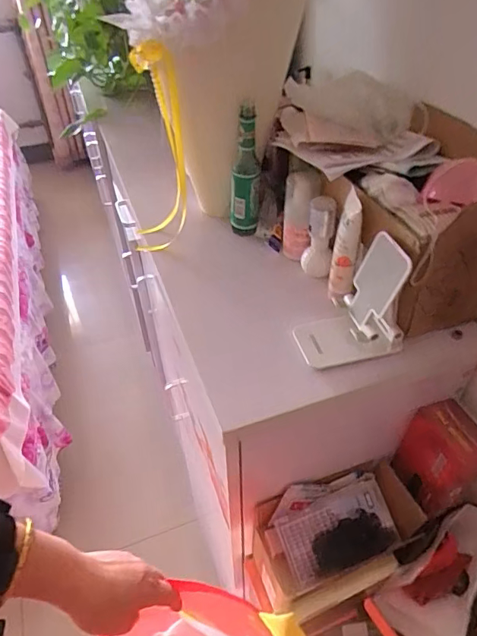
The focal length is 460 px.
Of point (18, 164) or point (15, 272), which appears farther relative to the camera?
point (18, 164)

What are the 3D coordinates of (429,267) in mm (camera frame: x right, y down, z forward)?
(183, -49, 438)

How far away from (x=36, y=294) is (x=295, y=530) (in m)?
1.375

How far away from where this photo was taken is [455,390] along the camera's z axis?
0.559m

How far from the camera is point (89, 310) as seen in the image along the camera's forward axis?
2.033m

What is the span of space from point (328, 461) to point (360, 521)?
0.258 feet

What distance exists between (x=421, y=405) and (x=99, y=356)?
1.412m

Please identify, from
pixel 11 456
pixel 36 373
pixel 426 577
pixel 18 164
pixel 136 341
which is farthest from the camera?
pixel 18 164

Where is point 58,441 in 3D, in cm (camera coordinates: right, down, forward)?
(-50.7, 34.8, 128.7)

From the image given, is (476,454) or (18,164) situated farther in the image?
(18,164)

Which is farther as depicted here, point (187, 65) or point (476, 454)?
point (187, 65)

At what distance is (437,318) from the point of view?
1.653 feet

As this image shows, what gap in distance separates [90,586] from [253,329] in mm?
463

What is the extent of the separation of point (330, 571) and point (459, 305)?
343 mm

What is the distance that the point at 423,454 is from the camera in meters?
0.539

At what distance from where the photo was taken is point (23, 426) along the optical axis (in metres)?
0.970

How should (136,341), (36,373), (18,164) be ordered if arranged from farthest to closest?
(18,164) → (136,341) → (36,373)

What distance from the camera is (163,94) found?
0.607m

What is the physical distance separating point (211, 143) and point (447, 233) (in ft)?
2.057

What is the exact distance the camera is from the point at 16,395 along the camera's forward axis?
102.1 centimetres

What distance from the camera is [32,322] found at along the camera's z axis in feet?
4.715

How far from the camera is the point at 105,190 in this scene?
157.6 centimetres

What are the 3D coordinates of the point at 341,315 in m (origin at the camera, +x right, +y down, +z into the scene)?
(0.114, -0.003, 0.503)
